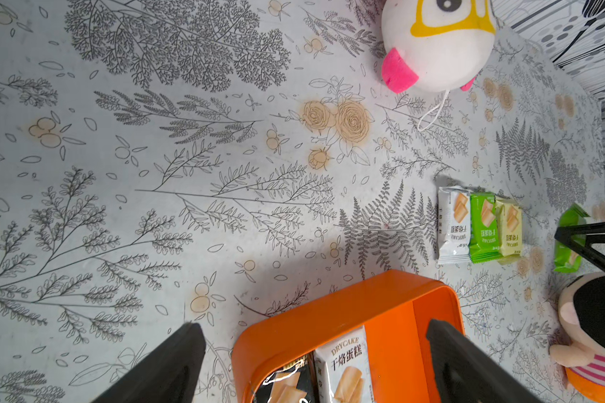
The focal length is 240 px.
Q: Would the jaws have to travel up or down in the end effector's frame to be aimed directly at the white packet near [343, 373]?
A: down
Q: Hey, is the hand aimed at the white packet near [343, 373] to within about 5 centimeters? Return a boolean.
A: false
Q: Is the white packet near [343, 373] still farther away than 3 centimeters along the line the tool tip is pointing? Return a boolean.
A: true
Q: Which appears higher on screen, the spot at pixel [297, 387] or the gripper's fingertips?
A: the gripper's fingertips
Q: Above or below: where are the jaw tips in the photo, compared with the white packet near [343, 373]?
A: above
